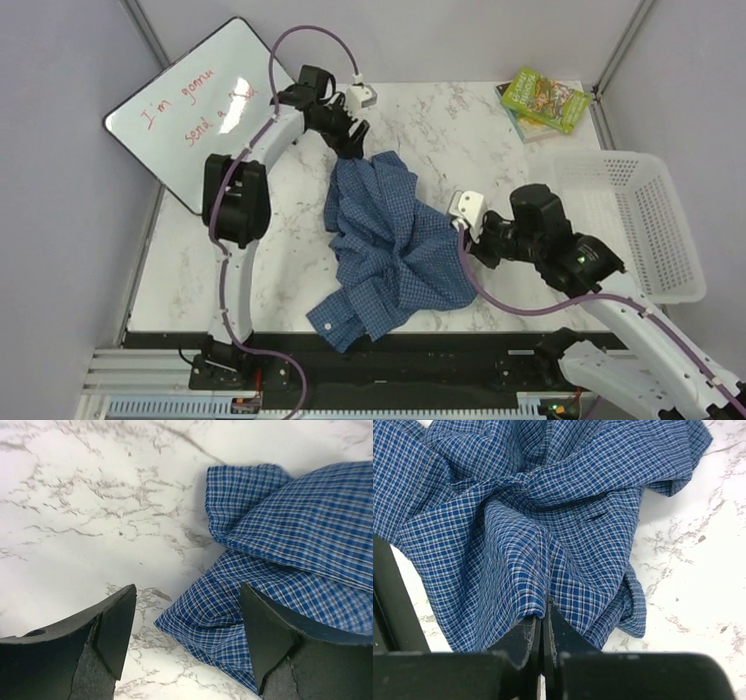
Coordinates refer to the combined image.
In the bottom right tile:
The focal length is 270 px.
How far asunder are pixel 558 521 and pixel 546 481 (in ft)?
0.139

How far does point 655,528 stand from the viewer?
0.375 m

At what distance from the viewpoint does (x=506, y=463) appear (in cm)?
26.9

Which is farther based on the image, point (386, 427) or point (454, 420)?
point (454, 420)

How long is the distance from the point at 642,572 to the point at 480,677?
35.2 cm

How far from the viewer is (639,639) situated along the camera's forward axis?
34.9 cm

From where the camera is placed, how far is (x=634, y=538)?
0.366 meters

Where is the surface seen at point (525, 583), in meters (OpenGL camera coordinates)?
(-0.017, -0.012, -0.136)

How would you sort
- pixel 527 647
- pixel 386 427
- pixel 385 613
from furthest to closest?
1. pixel 385 613
2. pixel 386 427
3. pixel 527 647

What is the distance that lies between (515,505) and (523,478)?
0.089ft

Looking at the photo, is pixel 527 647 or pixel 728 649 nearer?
pixel 527 647

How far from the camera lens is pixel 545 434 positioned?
299 millimetres

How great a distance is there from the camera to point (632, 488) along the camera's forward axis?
27.0 cm

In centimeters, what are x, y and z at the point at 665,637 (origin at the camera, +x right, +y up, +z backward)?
(13.9, -10.2, -35.6)

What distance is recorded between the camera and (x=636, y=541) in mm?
366

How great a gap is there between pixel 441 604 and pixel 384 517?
0.123 metres

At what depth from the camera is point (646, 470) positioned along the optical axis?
0.902 ft

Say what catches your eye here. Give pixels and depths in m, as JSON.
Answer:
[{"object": "shirt", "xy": [534, 490], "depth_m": 0.255}]
